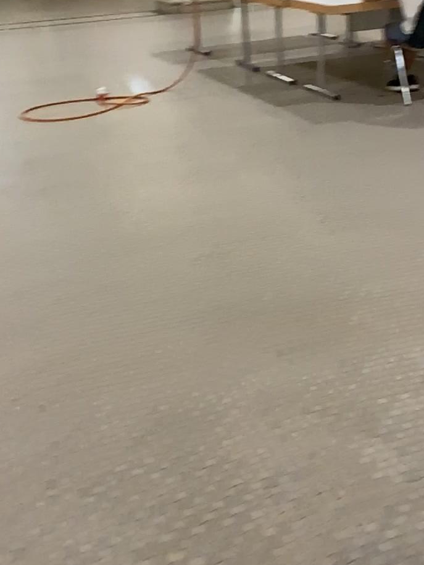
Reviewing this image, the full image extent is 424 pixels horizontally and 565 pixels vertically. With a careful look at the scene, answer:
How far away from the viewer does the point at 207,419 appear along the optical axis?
3065 mm

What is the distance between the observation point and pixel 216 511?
2.63m

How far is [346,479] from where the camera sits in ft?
8.93

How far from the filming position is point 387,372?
3273 millimetres

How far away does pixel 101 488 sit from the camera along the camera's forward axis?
276cm

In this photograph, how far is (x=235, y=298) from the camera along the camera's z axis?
392 cm

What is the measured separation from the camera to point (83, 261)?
440cm

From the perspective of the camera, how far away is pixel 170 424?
10.0ft

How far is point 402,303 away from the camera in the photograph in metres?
3.78
